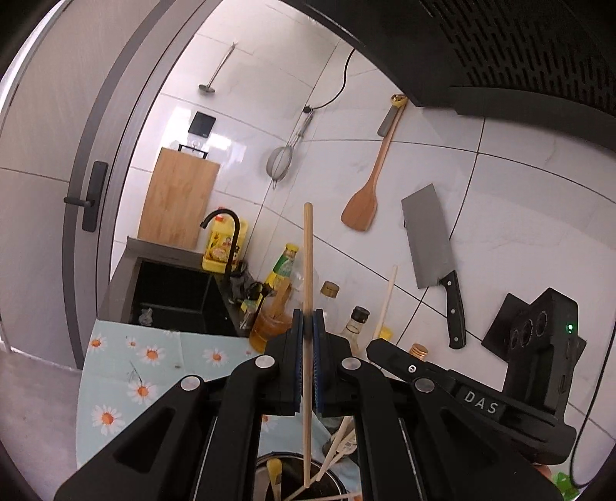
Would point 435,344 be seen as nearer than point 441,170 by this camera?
Yes

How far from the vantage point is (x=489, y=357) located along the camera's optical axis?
265 mm

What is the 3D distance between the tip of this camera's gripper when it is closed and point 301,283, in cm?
41.9

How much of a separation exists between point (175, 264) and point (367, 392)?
935 millimetres

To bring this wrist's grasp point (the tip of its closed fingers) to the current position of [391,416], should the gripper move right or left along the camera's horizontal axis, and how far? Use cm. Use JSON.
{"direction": "right", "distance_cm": 2.3}

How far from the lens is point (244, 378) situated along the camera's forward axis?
7.0 centimetres

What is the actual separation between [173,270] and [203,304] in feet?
0.667

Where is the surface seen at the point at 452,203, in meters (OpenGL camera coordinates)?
(0.258, 0.097, -0.365)

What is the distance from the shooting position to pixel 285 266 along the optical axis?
0.607m

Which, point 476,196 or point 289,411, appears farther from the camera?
point 476,196

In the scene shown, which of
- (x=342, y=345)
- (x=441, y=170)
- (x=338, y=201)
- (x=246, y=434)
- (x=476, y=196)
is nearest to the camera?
(x=246, y=434)

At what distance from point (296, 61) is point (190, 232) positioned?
878mm

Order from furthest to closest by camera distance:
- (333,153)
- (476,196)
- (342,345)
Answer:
(333,153), (476,196), (342,345)

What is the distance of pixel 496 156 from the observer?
0.978ft

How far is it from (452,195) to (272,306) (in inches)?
17.95

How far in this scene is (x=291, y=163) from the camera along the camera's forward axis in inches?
34.48

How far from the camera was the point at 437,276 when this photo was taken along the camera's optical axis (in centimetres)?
36.0

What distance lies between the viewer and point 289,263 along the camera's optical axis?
60.3 cm

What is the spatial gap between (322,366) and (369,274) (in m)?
0.432

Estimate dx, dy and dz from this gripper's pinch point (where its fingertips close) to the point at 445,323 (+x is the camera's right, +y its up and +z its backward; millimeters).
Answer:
(227, -76, -212)

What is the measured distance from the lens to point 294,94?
85.8 centimetres

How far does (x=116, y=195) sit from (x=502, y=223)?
1.135 meters

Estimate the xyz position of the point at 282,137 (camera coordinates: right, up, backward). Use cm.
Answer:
(-11.7, 51.2, -91.9)

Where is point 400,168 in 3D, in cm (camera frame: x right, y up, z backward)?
(20.0, 19.5, -47.1)

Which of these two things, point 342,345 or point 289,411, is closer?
point 289,411

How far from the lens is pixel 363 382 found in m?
0.068

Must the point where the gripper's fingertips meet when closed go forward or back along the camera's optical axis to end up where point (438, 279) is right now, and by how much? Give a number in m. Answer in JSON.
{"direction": "forward", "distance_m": 0.226}
